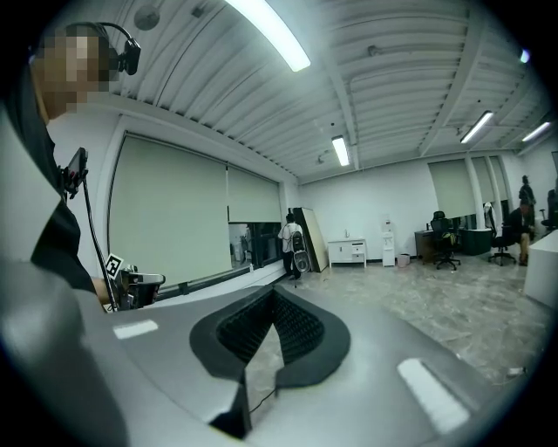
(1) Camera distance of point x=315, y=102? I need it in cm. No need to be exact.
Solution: It's about 151 centimeters away.
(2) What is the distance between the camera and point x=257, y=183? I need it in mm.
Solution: Approximately 3200 millimeters.
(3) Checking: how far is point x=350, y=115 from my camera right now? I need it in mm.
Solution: Estimated at 1509 millimeters.
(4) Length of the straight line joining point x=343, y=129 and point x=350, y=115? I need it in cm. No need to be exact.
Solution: approx 62 centimeters
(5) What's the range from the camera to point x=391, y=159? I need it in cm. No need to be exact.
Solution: 282 centimeters, roughly.
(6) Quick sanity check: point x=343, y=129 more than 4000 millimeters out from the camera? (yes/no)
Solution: no
